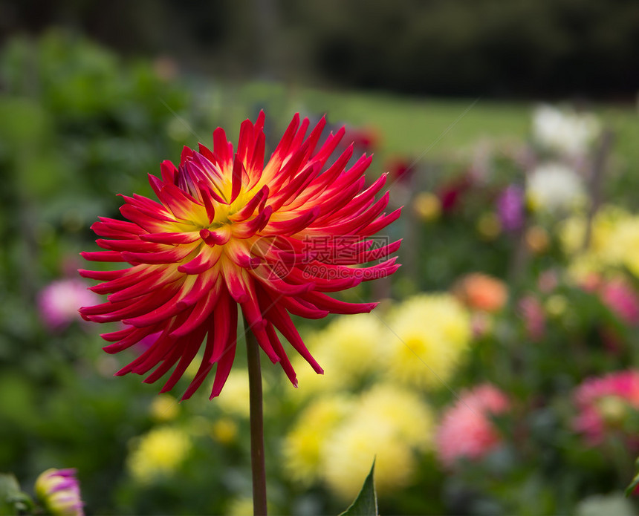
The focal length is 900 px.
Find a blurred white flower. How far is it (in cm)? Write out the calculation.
Pixel: (565, 130)
Edge pixels: (533, 123), (597, 136)
Apparent size = √((597 - 533)² + (136 - 123)²) = 65 px
Physical size ≈ 13.8 cm
Distance = focal length × physical size / apparent size = 900 × 13.8 / 65 = 191.1 cm
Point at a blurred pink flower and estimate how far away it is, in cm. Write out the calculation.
Pixel: (470, 425)
Edge pixels: (443, 464), (497, 388)
Apparent size = √((497 - 443)² + (464 - 388)²) = 93 px
Physical size ≈ 12.9 cm
Distance = focal length × physical size / apparent size = 900 × 12.9 / 93 = 124.8 cm
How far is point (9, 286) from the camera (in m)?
2.250
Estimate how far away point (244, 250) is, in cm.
73.8
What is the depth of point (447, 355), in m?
1.336
